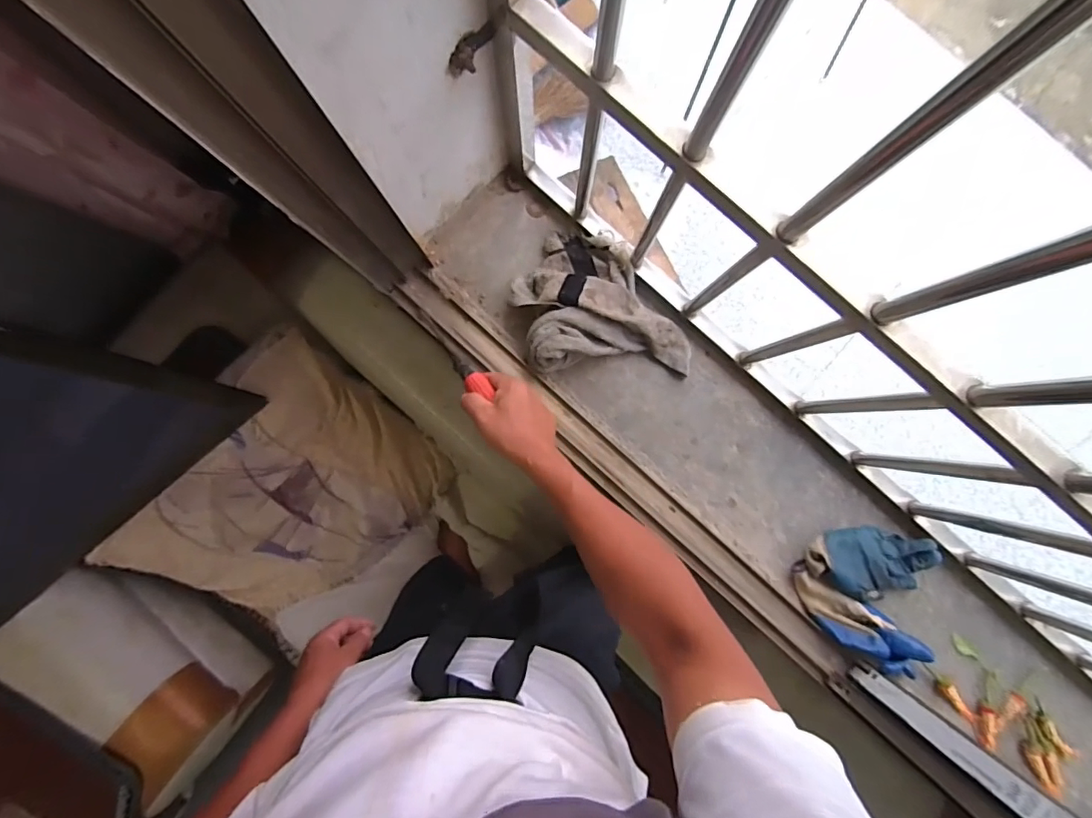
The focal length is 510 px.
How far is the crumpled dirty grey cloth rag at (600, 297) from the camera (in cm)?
69.7
